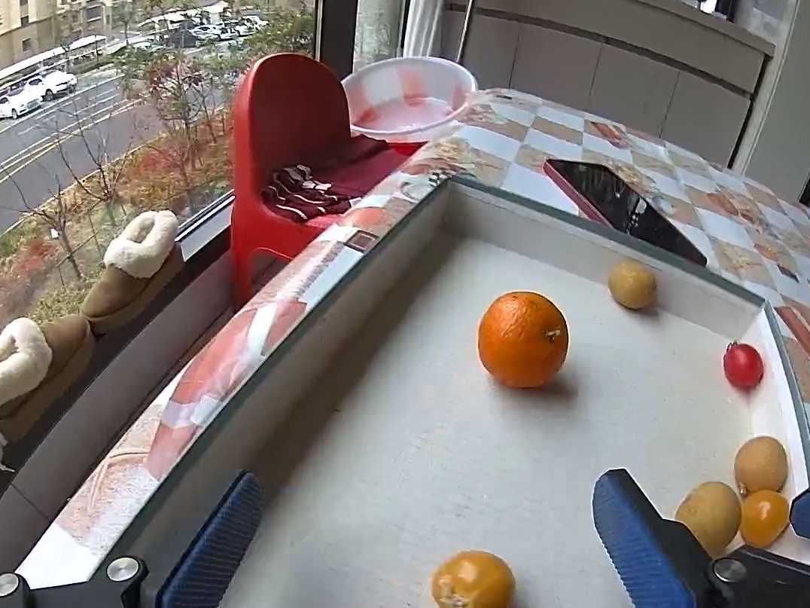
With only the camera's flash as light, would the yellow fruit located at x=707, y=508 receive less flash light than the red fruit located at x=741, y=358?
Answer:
No.
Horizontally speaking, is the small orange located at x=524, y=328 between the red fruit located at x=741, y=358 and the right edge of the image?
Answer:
No.
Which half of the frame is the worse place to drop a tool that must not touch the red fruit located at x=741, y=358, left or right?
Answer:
Right.
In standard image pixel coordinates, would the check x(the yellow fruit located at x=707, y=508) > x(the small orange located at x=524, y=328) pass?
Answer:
Yes.
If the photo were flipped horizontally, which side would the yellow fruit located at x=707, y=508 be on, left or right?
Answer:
Left.
